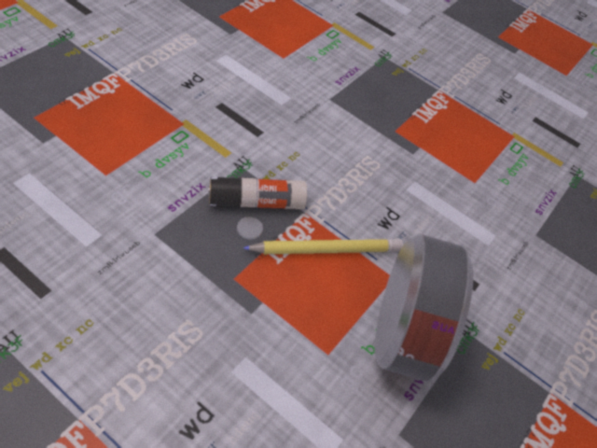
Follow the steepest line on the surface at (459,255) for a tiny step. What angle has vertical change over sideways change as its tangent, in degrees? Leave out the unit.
21
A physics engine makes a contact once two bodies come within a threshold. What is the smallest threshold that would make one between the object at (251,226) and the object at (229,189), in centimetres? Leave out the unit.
0.8
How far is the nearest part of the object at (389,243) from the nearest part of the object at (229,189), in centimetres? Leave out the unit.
2.8
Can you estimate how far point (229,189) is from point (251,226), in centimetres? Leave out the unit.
3.1
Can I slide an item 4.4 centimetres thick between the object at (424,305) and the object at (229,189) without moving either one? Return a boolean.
true
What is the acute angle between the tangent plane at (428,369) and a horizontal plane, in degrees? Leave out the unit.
85
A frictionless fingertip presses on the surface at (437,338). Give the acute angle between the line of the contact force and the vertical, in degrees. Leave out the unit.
52
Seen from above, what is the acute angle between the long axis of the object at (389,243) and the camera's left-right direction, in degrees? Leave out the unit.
8
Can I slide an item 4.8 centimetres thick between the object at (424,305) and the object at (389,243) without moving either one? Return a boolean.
false
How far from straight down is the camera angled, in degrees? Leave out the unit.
38
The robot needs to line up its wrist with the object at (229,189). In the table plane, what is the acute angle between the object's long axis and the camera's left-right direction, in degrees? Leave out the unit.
4
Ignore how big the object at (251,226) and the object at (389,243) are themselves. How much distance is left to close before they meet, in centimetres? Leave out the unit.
0.8
